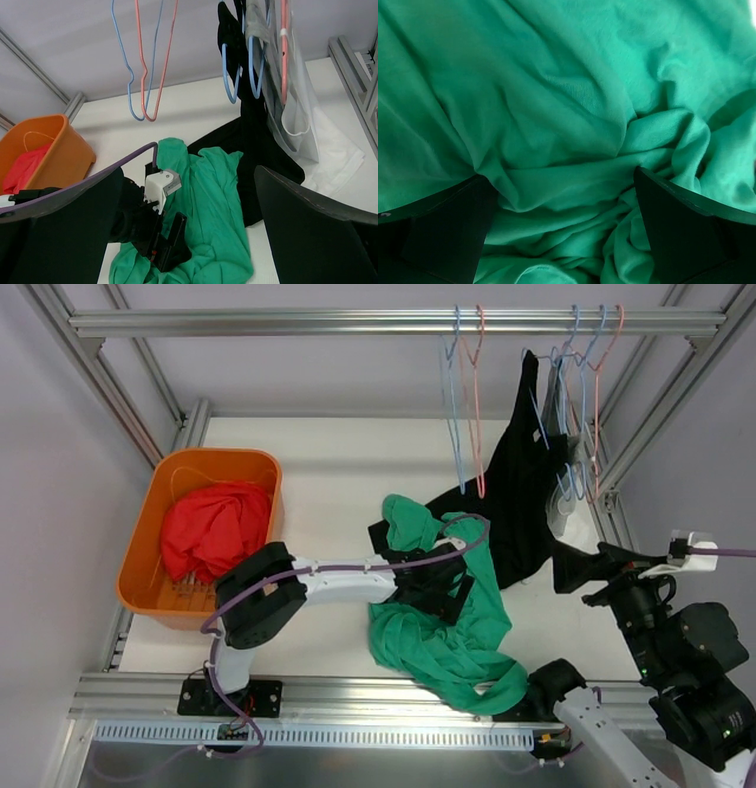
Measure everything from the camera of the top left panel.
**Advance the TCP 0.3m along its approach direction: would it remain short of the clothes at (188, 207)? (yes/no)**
no

